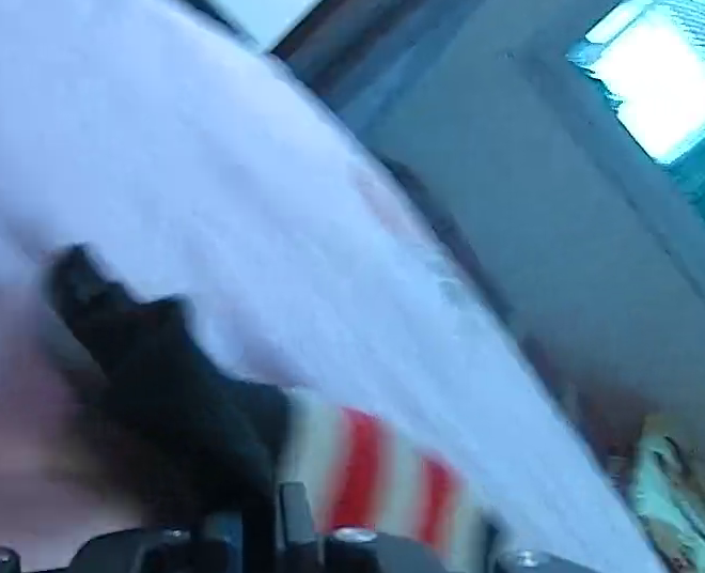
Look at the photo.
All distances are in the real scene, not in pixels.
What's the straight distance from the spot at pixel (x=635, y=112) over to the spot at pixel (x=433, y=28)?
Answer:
1.9 ft.
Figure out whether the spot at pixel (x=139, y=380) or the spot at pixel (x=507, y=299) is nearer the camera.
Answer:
The spot at pixel (x=139, y=380).
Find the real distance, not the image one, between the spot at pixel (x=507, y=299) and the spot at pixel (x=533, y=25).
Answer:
2.1 ft.
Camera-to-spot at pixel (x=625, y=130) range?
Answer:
5.7 ft.
